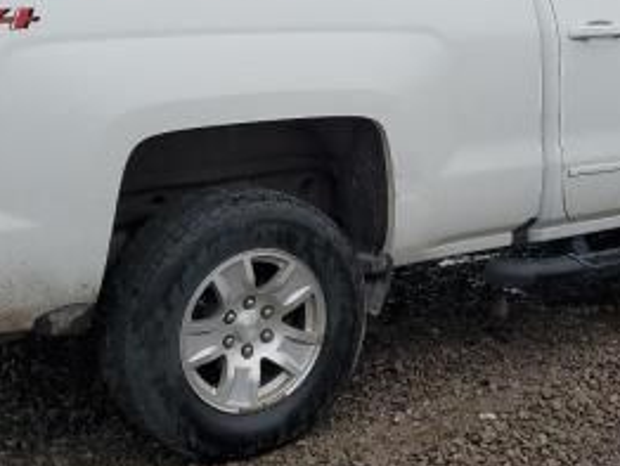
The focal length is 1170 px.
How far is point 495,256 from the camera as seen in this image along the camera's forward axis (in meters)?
4.32

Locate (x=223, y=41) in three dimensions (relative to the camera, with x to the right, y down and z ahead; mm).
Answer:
(-251, -561, 3435)

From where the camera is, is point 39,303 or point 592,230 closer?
point 39,303

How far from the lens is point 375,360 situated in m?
4.58

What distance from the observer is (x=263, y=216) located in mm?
3559

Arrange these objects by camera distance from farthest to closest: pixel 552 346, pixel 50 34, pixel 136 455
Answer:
pixel 552 346 > pixel 136 455 > pixel 50 34

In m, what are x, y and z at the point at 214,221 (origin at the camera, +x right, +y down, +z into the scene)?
(-0.28, -0.04, 3.50)

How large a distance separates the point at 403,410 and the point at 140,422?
1.01 meters

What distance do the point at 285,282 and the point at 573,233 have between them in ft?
4.03

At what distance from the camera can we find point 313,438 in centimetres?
391

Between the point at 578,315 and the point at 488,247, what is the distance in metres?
1.01

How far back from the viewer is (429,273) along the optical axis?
560 cm

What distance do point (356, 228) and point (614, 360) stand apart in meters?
1.18

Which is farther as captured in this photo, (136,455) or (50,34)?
(136,455)

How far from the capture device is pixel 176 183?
3762 millimetres

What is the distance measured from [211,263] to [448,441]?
3.31 feet

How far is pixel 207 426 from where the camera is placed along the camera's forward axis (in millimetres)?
3585

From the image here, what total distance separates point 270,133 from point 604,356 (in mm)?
1627

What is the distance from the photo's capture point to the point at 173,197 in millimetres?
3734

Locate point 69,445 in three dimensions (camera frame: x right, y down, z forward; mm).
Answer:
(-767, 681, 3921)

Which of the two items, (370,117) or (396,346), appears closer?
(370,117)

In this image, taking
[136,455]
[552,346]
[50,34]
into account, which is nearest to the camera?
[50,34]

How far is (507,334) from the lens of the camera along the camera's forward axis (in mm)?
4774
